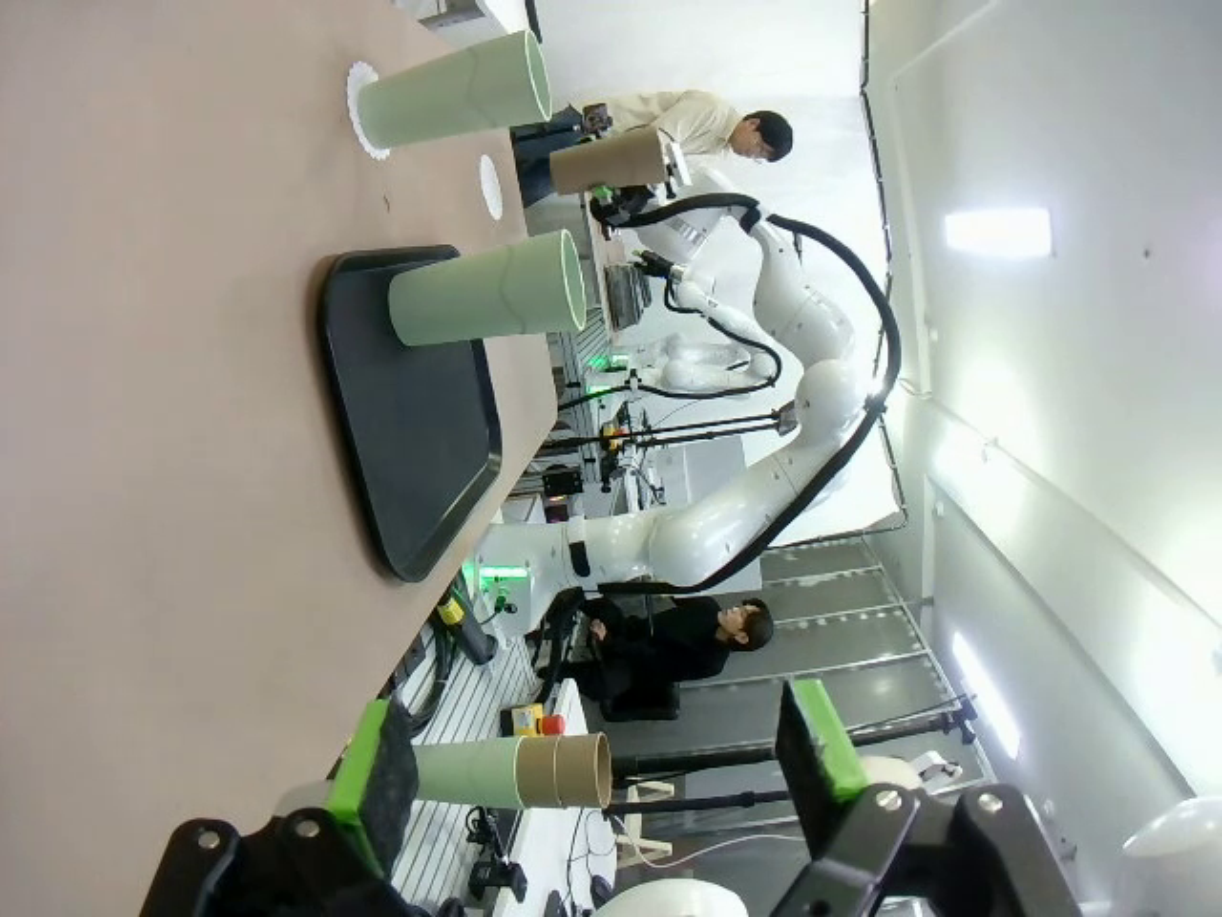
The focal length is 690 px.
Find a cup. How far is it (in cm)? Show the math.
Position in the image: (524, 287)
Edge pixels: (476, 255), (496, 335)
Span in pixels = √((496 − 476)² + (335 − 255)²) = 82 px
True span ≈ 6.9 cm
Depth = focal length × true span ÷ span in pixels = 690 × 6.9 ÷ 82 = 58.1 cm
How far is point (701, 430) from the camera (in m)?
2.524
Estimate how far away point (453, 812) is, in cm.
85.6
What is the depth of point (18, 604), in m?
0.192
